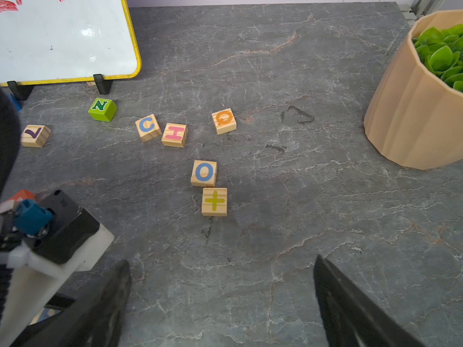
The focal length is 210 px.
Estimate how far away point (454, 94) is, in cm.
17.6
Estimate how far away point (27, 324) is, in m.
0.12
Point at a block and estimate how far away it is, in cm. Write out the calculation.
Position in the image: (204, 168)
Opposite edges: (202, 186), (205, 160)
Size in the image = sqrt((205 - 202)^2 + (186 - 160)^2) = 26 px
Actual size ≈ 3.2 cm
Depth = focal length * actual size / size in the image = 210 * 3.2 / 26 = 25.8 cm
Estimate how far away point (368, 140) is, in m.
0.30
